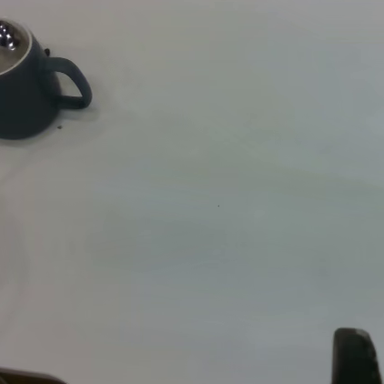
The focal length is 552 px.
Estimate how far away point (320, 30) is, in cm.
64.9
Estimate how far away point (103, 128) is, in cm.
57.4
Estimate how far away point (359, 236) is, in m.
0.518
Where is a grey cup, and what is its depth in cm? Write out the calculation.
Pixel: (13, 102)
Endpoints: (34, 36), (34, 136)
Span in pixels = 136 - 36 = 100 px
True span: about 9.9 cm
Distance from the camera = focal length * true span / span in pixels = 552 * 9.9 / 100 = 54.6 cm
